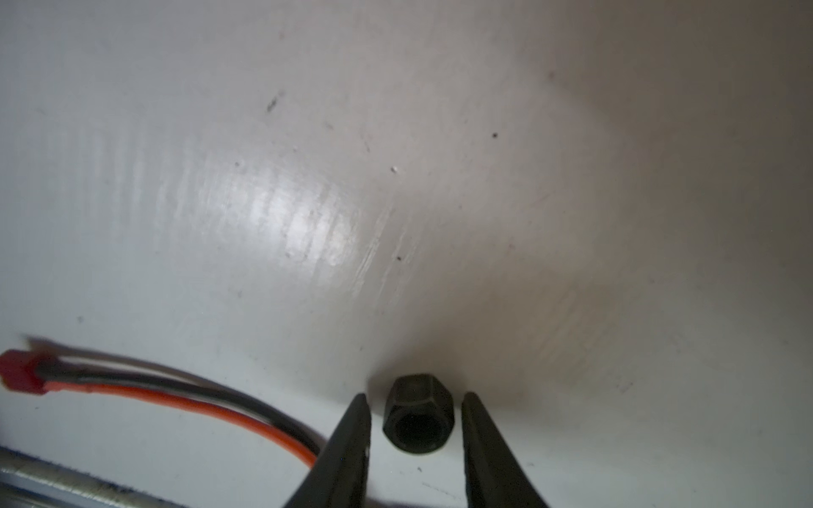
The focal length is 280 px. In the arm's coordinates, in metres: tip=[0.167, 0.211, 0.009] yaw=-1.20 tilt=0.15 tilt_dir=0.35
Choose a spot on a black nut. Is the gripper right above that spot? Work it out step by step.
Black nut: pixel (419, 411)
Where the gripper would land: (415, 411)
Gap right in the picture ≈ 0.002 m
Gap up in the picture ≈ 0.007 m
Picture right, in the arm's axes = (cos(yaw), sin(yaw)) = (cos(-1.20), sin(-1.20)) = (0.362, -0.932)
Picture up, in the arm's axes = (-sin(yaw), cos(yaw)) = (0.932, 0.362)
Move = gap right * picture right + gap up * picture up = 0.002 * (0.362, -0.932) + 0.007 * (0.932, 0.362) = (0.007, 0.001) m
New position = tip + move = (0.167, 0.211) + (0.007, 0.001) = (0.174, 0.212) m
Distance to move = sqrt(0.007^2 + 0.001^2) = 0.007 m
Lined up (within 0.02 m)? 0.007 < 0.02, so yes
